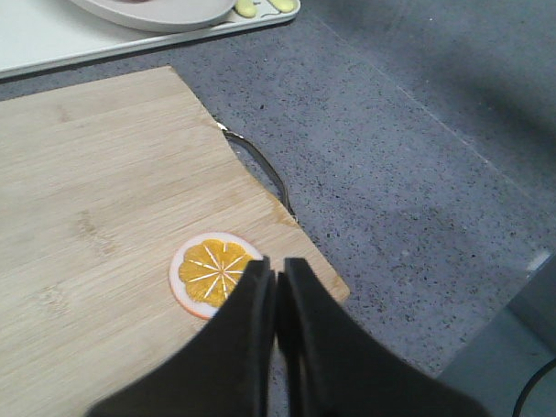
Q1. Depth to the spot at (311, 257), please. [centimetres]
A1. 29.5 cm.

Q2. Is distance camera to the spot at (418, 104) smaller than 30 cm? True or false?
A2. False.

Q3. Checking: how far is the spot at (346, 248) from the spot at (392, 281)? [centimetres]
A3. 3.8 cm.

Q4. Camera distance of the spot at (267, 370)? [centimetres]
A4. 9.2 cm.

Q5. the depth at the spot at (346, 248)? [centimetres]
A5. 32.5 cm.

Q6. Find the distance between the spot at (418, 104) and the spot at (301, 193). [centimetres]
A6. 18.7 cm.

Q7. Tell me the distance from the viewpoint to the spot at (392, 281). [centimetres]
A7. 31.8 cm.

